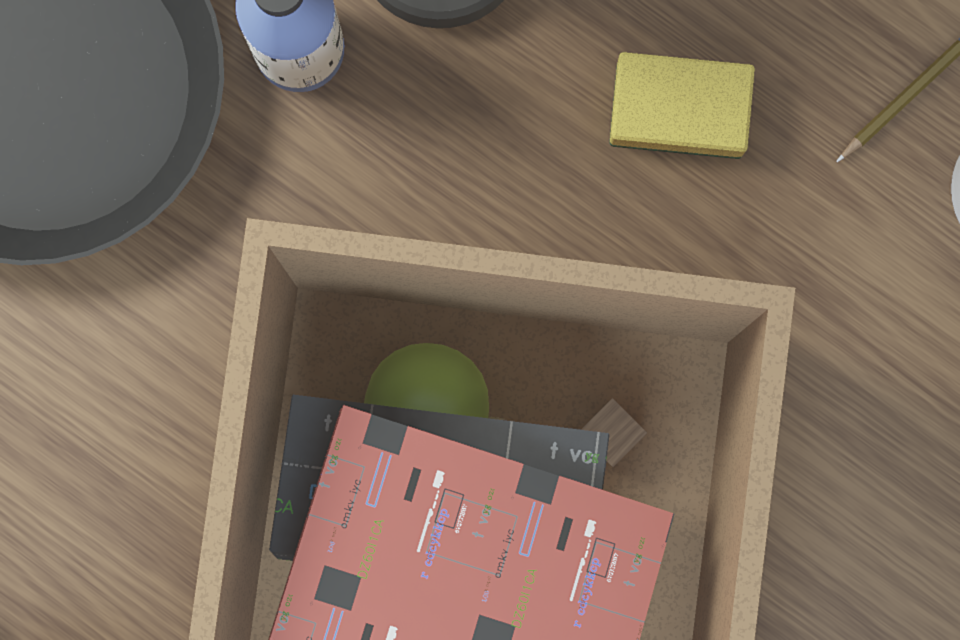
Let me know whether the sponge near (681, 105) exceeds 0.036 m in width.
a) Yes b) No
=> a
